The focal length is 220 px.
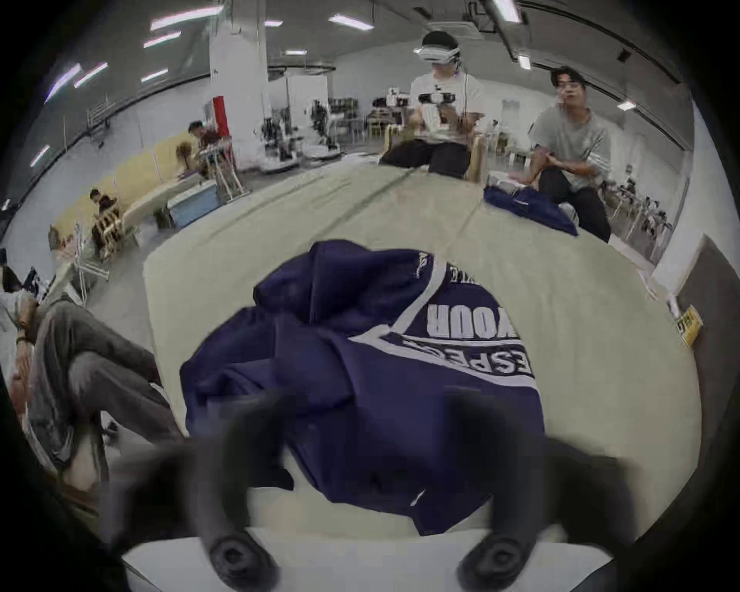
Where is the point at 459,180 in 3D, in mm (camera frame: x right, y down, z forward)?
(385, -497, 807)

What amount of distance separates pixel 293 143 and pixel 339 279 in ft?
12.375

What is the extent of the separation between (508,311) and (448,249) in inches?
6.83

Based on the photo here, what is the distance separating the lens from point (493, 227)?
1.594 ft

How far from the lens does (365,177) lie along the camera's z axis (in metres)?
0.793

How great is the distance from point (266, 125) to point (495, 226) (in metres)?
3.682

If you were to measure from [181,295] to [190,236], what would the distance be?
1.132ft

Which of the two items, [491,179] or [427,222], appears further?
[491,179]

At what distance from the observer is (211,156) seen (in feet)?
6.661

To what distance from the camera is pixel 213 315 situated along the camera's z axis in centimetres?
30.6

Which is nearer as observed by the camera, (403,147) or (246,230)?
(246,230)

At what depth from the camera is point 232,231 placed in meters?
0.523

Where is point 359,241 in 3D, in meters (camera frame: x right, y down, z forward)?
(-0.021, -0.113, 0.437)

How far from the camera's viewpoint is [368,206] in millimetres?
564

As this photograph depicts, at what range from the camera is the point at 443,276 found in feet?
0.739

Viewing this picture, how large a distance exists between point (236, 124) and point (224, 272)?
4168 millimetres

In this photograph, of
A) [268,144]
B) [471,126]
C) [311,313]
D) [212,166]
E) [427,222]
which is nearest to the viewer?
[311,313]

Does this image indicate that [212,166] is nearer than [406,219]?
No

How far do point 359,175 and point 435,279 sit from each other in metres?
0.781

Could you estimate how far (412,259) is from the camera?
22.6 centimetres

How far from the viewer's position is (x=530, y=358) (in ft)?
0.778

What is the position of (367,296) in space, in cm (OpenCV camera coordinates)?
(-0.3, -0.1, 23.0)

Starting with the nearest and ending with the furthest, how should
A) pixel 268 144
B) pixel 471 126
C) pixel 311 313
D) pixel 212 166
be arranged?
pixel 311 313 < pixel 471 126 < pixel 212 166 < pixel 268 144
